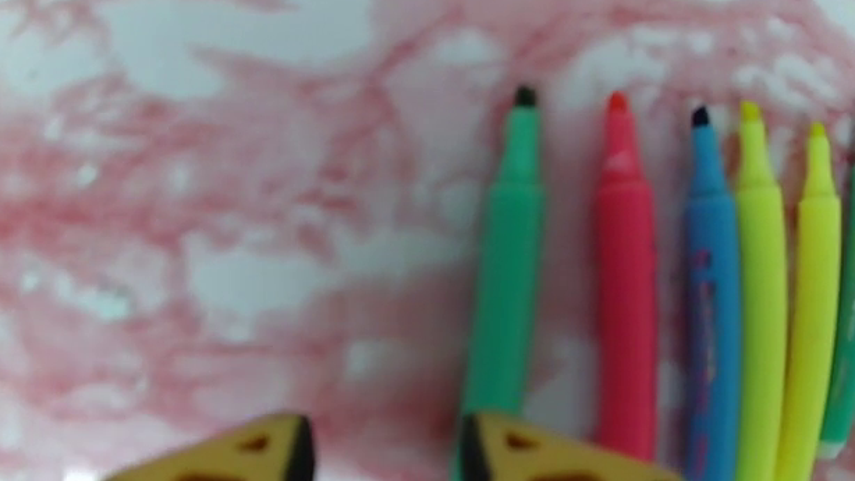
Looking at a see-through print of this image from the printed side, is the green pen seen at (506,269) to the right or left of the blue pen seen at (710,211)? left
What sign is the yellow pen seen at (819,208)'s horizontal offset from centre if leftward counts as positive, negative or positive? negative
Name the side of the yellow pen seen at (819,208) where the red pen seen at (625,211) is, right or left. left
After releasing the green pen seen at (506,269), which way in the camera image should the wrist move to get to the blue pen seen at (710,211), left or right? right
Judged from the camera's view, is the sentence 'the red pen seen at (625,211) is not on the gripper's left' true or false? true
